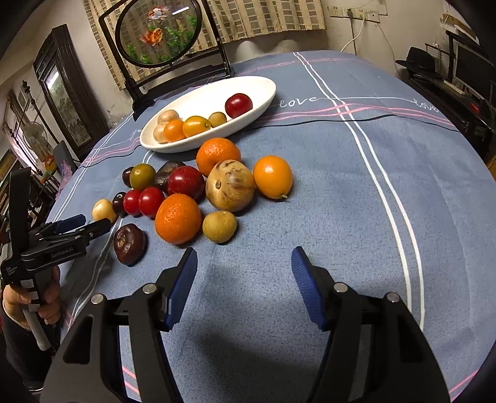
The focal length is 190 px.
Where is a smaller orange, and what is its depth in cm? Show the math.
Pixel: (272, 175)
Opposite edges: (272, 155), (272, 198)
Size in the image = 198 - 155 = 43 px
Physical size ≈ 3.7 cm
Distance from the camera = focal length · physical size / size in the image = 190 · 3.7 / 43 = 16.3 cm
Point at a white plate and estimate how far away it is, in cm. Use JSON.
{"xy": [207, 99], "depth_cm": 36.6}
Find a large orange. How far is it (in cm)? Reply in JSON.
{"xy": [178, 219], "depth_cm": 14.7}
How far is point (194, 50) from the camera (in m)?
0.788
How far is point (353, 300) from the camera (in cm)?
6.2
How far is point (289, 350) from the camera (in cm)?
9.0
